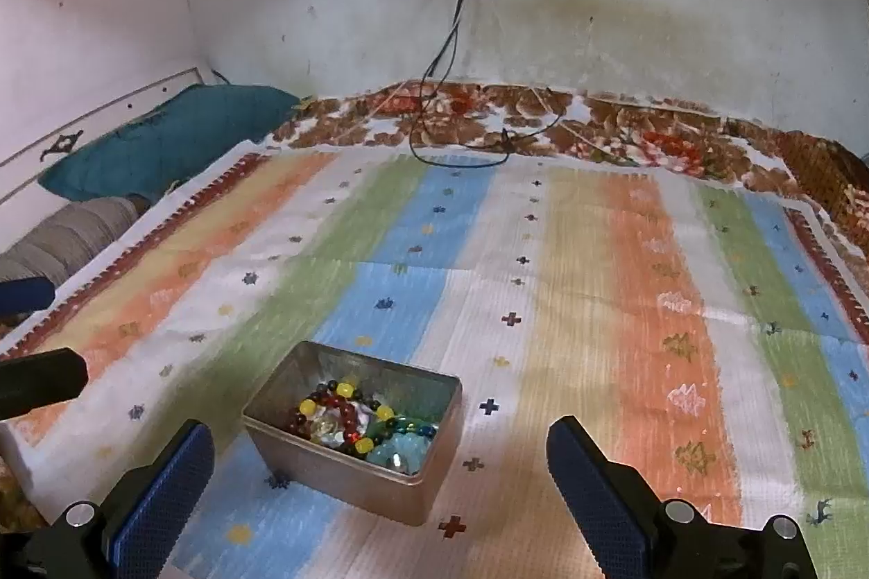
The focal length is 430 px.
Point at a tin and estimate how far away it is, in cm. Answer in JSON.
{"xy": [347, 485], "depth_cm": 27.9}
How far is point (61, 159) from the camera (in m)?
0.825
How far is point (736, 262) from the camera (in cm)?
46.2
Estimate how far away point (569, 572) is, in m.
0.229
